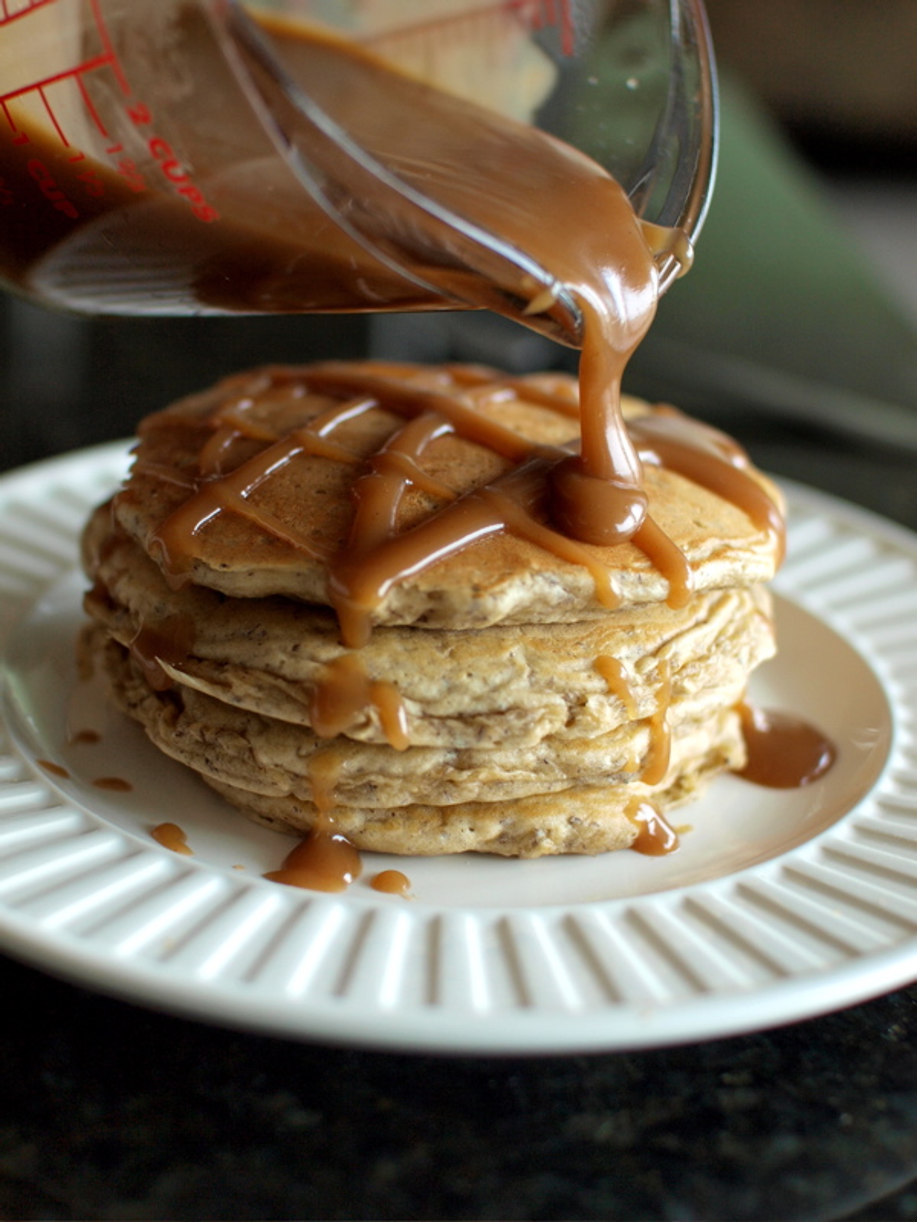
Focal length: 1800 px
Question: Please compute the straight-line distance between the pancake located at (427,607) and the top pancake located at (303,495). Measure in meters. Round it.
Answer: ~0.04 m

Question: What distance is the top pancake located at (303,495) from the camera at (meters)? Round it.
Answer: ~0.31 m

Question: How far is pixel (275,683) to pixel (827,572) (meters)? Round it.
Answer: ~0.16 m

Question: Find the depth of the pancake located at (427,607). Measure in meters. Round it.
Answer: ~0.29 m

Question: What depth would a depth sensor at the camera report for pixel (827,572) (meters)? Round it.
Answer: ~0.41 m

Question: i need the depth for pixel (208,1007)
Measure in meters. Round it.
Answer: ~0.25 m

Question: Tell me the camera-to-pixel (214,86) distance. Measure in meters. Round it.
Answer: ~0.26 m

